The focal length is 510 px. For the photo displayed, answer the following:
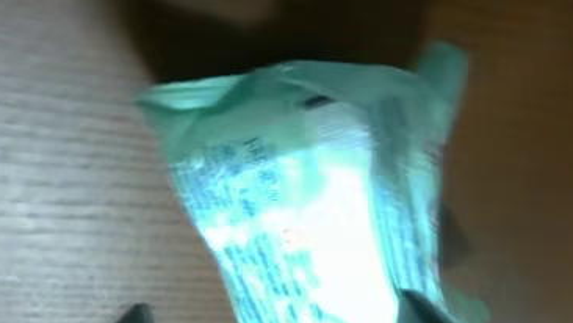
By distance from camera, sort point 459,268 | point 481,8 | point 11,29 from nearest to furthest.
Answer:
1. point 11,29
2. point 481,8
3. point 459,268

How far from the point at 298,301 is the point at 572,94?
120 millimetres

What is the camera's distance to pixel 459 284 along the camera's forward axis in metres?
0.203

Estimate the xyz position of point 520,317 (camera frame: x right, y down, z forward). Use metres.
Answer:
(0.103, 0.068, 0.228)

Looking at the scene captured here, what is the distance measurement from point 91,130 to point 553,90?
0.147 meters

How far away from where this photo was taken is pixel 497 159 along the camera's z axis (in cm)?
17.9

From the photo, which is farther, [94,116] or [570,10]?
[570,10]

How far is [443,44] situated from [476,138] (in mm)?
38

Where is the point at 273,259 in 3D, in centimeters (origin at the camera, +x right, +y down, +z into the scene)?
(-0.3, 2.4, 12.8)

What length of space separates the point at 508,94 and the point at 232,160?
0.332ft

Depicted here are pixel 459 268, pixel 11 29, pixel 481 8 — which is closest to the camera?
pixel 11 29

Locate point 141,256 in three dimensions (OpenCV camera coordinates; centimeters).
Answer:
(-4.3, 2.8, 15.0)

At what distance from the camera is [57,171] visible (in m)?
0.130

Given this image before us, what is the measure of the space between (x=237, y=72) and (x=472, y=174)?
0.094 m

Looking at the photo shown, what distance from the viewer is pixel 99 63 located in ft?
0.398

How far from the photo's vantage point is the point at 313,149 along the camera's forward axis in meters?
0.115

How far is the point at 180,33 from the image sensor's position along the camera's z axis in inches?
4.89

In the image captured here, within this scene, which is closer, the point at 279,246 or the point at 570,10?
the point at 279,246

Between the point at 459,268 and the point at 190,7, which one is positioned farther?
the point at 459,268

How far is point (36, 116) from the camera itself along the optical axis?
12.2 centimetres

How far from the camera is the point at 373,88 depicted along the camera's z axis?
119 millimetres

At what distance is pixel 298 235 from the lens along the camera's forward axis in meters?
0.125

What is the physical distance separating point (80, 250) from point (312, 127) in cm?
7.8
